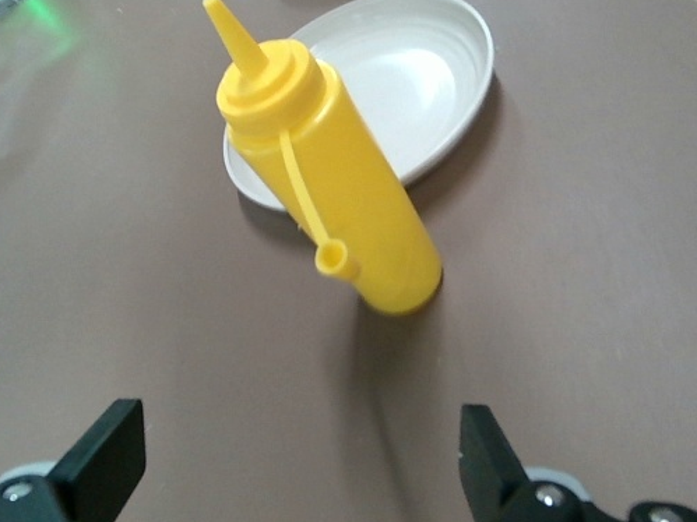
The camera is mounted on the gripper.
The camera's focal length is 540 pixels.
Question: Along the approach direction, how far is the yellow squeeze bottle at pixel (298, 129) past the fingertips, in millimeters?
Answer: Something like 27 mm.

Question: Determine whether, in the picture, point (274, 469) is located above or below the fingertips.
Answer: In the picture, point (274, 469) is below the fingertips.

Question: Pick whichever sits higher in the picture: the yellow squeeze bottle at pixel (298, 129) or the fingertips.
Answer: The yellow squeeze bottle at pixel (298, 129) is higher in the picture.

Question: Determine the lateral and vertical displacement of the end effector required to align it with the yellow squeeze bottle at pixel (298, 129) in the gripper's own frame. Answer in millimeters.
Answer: Shift 4 mm left and 87 mm up.

